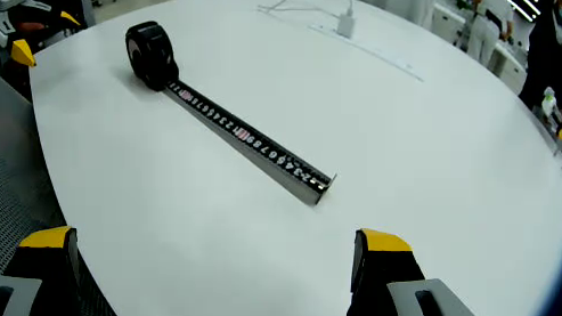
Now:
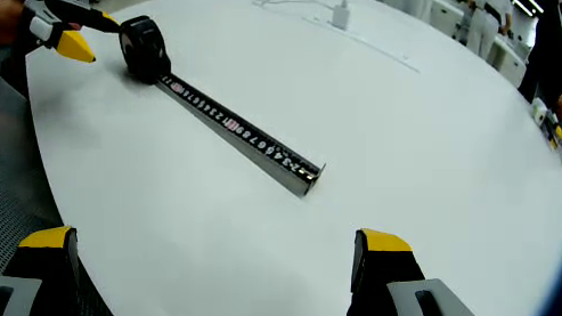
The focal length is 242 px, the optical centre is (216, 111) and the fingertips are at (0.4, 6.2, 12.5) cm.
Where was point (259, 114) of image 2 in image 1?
[270, 124]
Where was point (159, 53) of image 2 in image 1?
[167, 59]
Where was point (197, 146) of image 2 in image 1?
[204, 153]
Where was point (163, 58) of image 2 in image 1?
[171, 65]
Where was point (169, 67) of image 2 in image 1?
[177, 74]
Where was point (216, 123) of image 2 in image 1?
[226, 132]
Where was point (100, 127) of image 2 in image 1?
[105, 131]
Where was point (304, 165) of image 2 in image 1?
[315, 175]
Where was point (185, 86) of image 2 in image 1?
[193, 93]
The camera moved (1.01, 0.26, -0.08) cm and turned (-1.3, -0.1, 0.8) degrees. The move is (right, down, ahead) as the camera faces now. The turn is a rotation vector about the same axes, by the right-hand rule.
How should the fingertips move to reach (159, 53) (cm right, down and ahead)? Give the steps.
Same point in image 1: (167, 59)
Lens distortion: small
With the camera's turn undone = (167, 59) rotated by (1.3, 0.1, -0.8) degrees = (166, 54)
Disparity in x = 166 - 159 = 7 px, too small to triangulate
Estimated depth ≈ 30.8 cm
Right of the camera ≈ -7.6 cm
Down from the camera ≈ -7.8 cm
Offset = (right, down, depth) - fingertips = (-7.6, -7.8, 30.8) - (0.4, 6.2, 12.5) = (-8.0, -14.0, 18.3) cm
If I closed now, would that point be between the fingertips? no
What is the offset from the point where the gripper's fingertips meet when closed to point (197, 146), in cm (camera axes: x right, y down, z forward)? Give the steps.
Same point in image 1: (204, 153)
Lens distortion: small
With the camera's turn undone = (204, 153) rotated by (1.3, 0.1, -0.8) degrees = (205, 148)
Disparity in x = 205 - 197 = 8 px, too small to triangulate
Estimated depth ≈ 23.1 cm
Right of the camera = (x - centre x) * depth / focal length = (197 - 216) * 23.1 / 242 = -1.8 cm
Down from the camera = (y - centre y) * depth / focal length = (146 - 111) * 23.1 / 242 = 3.3 cm
Offset = (right, down, depth) - fingertips = (-1.8, 3.3, 23.1) - (0.4, 6.2, 12.5) = (-2.2, -2.9, 10.6) cm
If I closed now, would that point be between the fingertips? no
